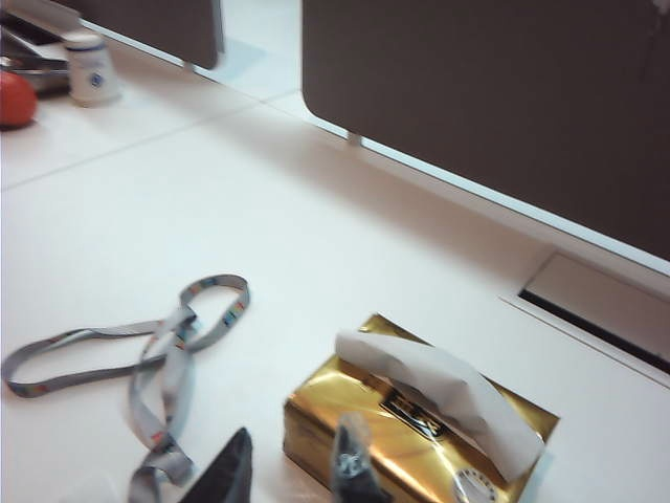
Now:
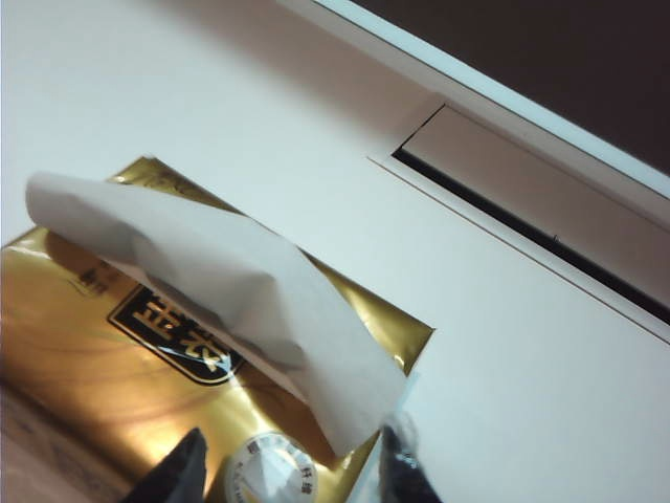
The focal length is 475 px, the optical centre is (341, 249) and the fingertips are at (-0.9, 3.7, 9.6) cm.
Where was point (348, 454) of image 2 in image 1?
[513, 482]
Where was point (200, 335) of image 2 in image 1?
[425, 414]
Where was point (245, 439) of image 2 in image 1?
[457, 470]
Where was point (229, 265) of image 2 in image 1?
[442, 376]
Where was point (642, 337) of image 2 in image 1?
out of view
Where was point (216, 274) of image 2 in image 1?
[436, 380]
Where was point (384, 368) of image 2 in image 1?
[530, 433]
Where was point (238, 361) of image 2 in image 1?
[445, 429]
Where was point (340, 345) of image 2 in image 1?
[504, 420]
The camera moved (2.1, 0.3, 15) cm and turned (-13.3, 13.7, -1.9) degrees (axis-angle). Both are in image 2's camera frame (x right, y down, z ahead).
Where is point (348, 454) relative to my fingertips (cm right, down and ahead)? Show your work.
Same point in image 1: (513, 482)
Lens distortion: small
Corrected for the turn = (513, 482) rotated by (13.3, -13.7, 1.9) degrees = (379, 352)
Shift in y = 352 - 454 = -102 px
Pixels from centre = 352 - 249 = 103 px
Depth = (focal length * move down - pixels from centre * move ahead) / shift = (475 * 0.3 - 103 * 15) / (-102) = (142.5 - 1545) / (-102) = -1402.5 / (-102) = 13.8 cm
Right of the camera = (x - centre x) * depth / focal length = (348 - 341) * 13.8 / 475 = 0.2 cm
Down from the camera = (y - centre y) * depth / focal length = (454 - 249) * 13.8 / 475 = 6.0 cm
Offset = (right, down, depth) - fingertips = (0.2, 6.0, 13.8) - (-0.9, 3.7, 9.6) = (1.1, 2.3, 4.2) cm
Between the fingers? no
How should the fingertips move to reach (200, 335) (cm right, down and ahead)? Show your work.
Same point in image 1: (425, 414)
Lens distortion: small
Corrected for the turn = (425, 414) rotated by (13.3, -13.7, 1.9) degrees = (305, 297)
Shift in x = 305 - 200 = 105 px
Pixels from centre = 305 - 341 = -36 px
Depth = (focal length * move right - pixels from centre * move ahead) / shift = (475 * 2.1 - (-36) * 15) / 105 = (997.5 - (-540)) / 105 = 1537.5 / 105 = 14.6 cm
Right of the camera = (x - centre x) * depth / focal length = (200 - 341) * 14.6 / 475 = -4.3 cm
Down from the camera = (y - centre y) * depth / focal length = (335 - 249) * 14.6 / 475 = 2.6 cm
Offset = (right, down, depth) - fingertips = (-4.3, 2.6, 14.6) - (-0.9, 3.7, 9.6) = (-3.4, -1.1, 5.0) cm
Between the fingers? no
